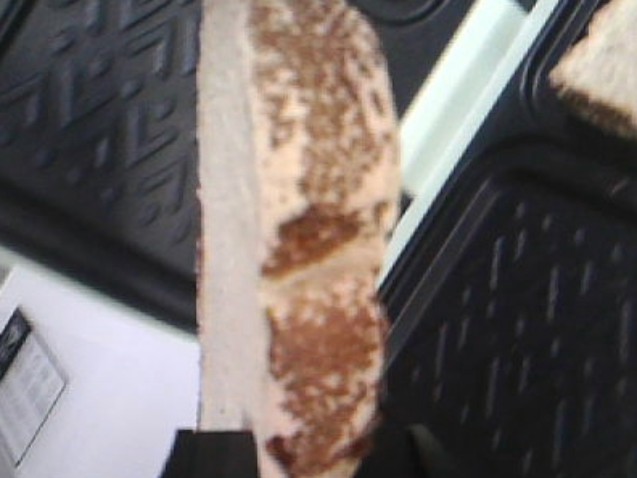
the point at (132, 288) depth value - 27.3 centimeters.
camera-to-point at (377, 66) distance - 9.1 centimeters.
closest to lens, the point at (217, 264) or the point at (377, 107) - The point at (377, 107).
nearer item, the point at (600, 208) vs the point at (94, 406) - The point at (600, 208).
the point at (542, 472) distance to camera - 23.5 centimeters.
